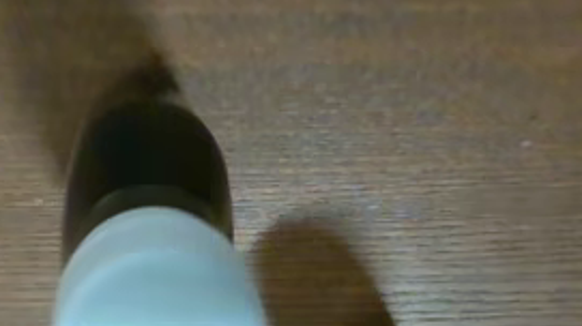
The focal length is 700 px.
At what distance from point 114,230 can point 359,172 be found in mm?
126

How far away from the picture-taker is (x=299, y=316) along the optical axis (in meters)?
0.224

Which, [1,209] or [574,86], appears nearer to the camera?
[1,209]

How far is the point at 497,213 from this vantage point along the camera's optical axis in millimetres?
233

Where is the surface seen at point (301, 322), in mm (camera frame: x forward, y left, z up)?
(225, -2, -50)

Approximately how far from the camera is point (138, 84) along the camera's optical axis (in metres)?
0.196

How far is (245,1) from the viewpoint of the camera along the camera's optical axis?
0.654ft

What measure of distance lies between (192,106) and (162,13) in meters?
0.028

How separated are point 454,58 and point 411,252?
60mm

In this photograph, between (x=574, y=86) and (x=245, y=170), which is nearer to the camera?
(x=245, y=170)

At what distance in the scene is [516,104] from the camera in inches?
8.93

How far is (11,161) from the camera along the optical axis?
0.628 ft

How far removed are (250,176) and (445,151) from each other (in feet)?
0.195

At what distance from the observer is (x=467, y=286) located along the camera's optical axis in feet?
0.775

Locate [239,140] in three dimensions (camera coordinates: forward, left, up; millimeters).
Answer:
(207, 16, 7)

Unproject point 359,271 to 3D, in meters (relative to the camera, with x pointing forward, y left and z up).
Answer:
(0.226, -0.020, -0.034)

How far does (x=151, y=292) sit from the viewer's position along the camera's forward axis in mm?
94

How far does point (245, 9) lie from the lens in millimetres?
200

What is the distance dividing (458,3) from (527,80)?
32mm

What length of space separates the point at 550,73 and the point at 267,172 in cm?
8.9
